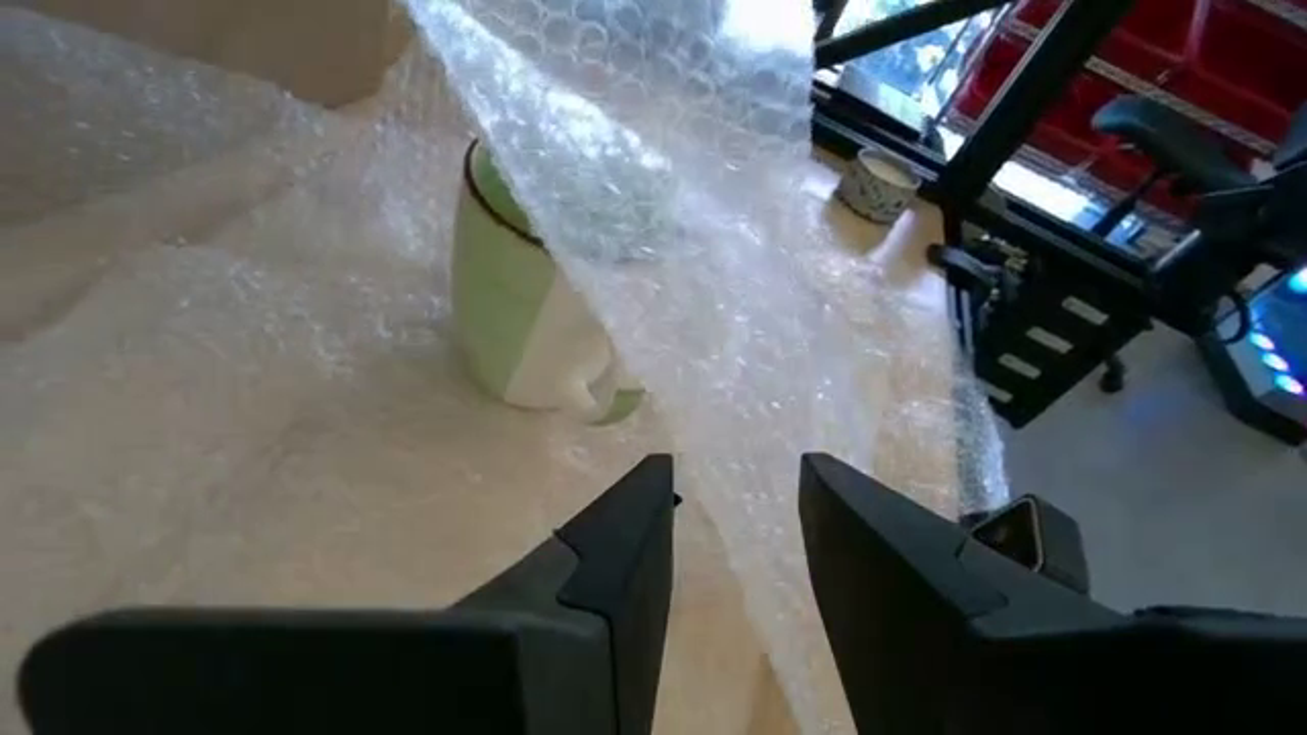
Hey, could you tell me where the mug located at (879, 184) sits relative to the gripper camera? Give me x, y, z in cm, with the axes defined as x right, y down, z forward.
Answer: 18.5, -16.0, 55.4
